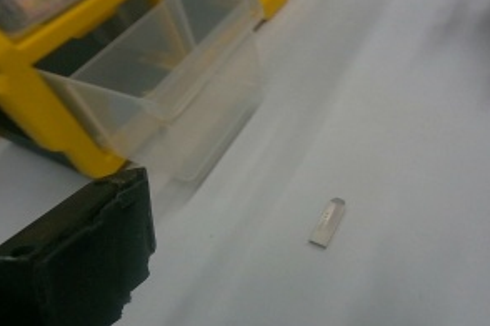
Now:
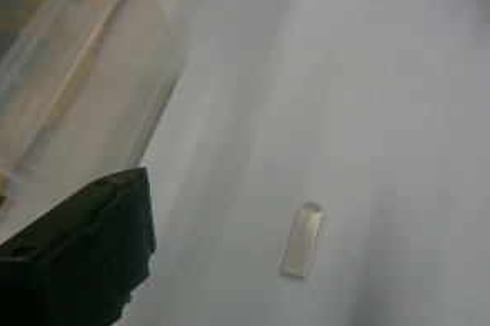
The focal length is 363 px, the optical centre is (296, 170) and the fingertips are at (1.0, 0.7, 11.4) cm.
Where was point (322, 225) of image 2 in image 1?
[344, 214]
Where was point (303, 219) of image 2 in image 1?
[331, 208]
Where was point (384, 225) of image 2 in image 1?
[391, 220]
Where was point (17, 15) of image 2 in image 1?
[161, 56]
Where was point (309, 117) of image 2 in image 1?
[348, 141]
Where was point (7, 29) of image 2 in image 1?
[152, 63]
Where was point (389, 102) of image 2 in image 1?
[411, 137]
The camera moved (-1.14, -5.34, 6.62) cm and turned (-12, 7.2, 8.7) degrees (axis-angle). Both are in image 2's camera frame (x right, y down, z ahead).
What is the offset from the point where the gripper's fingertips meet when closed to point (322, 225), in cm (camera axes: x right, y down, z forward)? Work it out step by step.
Match in image 1: (344, 214)
Lens distortion: small
Corrected for the turn = (344, 214) rotated by (12, -7.2, -8.7) degrees = (298, 134)
Parallax in y = 134 - 225 = -91 px
Pixels from centre = 134 - 170 = -36 px
Depth = (focal length * move down - pixels from centre * move ahead) / parallax = (363 * (-5.34) - (-36) * 6.62) / (-91) = (-1938.42 - (-238.32)) / (-91) = -1700.1 / (-91) = 18.7 cm
Right of the camera = (x - centre x) * depth / focal length = (322 - 296) * 18.7 / 363 = 1.3 cm
Down from the camera = (y - centre y) * depth / focal length = (225 - 170) * 18.7 / 363 = 2.8 cm
Offset = (right, down, depth) - fingertips = (1.3, 2.8, 18.7) - (1.0, 0.7, 11.4) = (0.3, 2.1, 7.3) cm
Would the fingertips close on that exact spot? no
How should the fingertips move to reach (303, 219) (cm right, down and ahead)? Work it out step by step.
Match in image 1: (331, 208)
Lens distortion: small
Corrected for the turn = (331, 208) rotated by (12, -7.2, -8.7) degrees = (285, 130)
Parallax in y = 130 - 219 = -89 px
Pixels from centre = 130 - 170 = -40 px
Depth = (focal length * move down - pixels from centre * move ahead) / parallax = (363 * (-5.34) - (-40) * 6.62) / (-89) = (-1938.42 - (-264.8)) / (-89) = -1673.62 / (-89) = 18.8 cm
Right of the camera = (x - centre x) * depth / focal length = (303 - 296) * 18.8 / 363 = 0.4 cm
Down from the camera = (y - centre y) * depth / focal length = (219 - 170) * 18.8 / 363 = 2.5 cm
Offset = (right, down, depth) - fingertips = (0.4, 2.5, 18.8) - (1.0, 0.7, 11.4) = (-0.6, 1.8, 7.4) cm
Would the fingertips close on that exact spot? no
